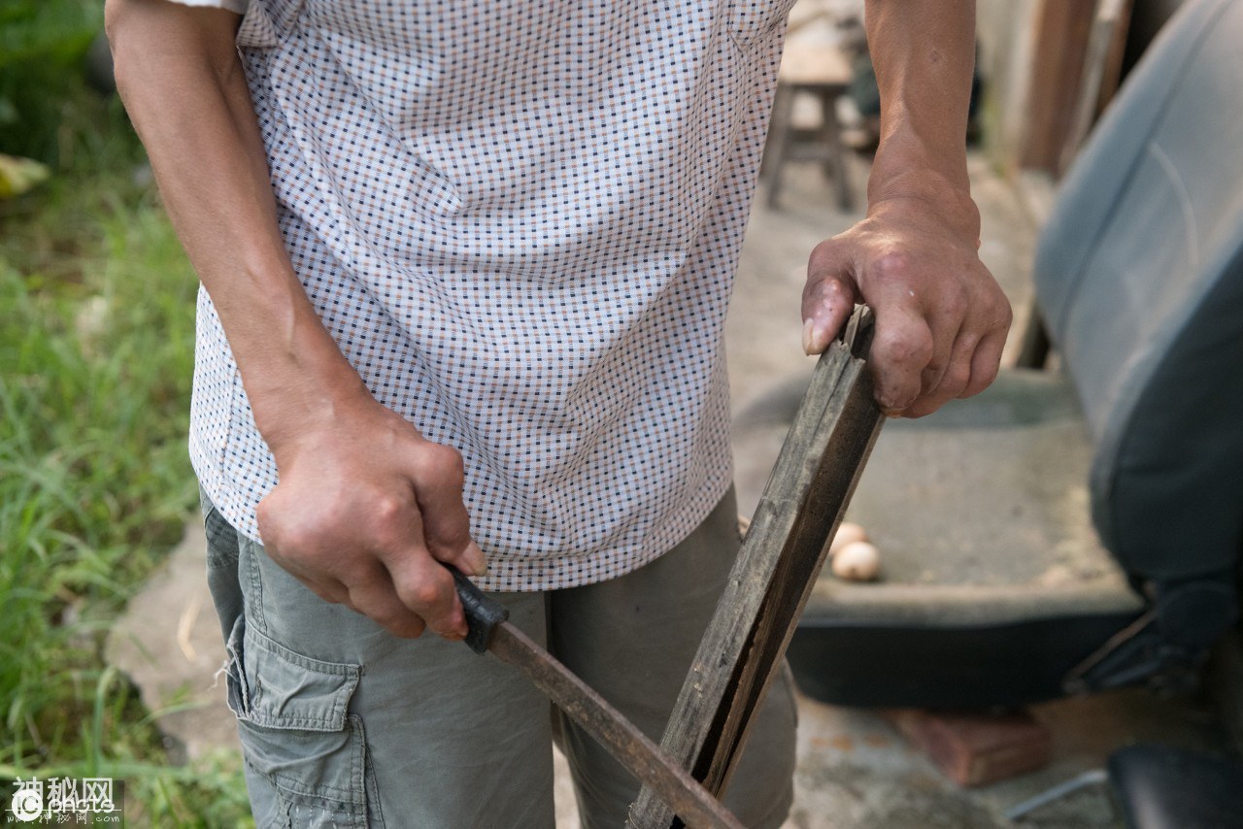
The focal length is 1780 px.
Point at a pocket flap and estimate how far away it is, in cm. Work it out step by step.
Location: (293, 687)
Edge pixels: (244, 670), (349, 705)
Apparent size = √((349 - 244)² + (705 - 670)²) = 111 px
True size ≈ 7.6 cm
Depth = focal length × true size / apparent size = 1780 × 7.6 / 111 = 121.9 cm
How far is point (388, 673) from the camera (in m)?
1.224
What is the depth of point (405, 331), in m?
1.156
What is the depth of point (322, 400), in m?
1.095
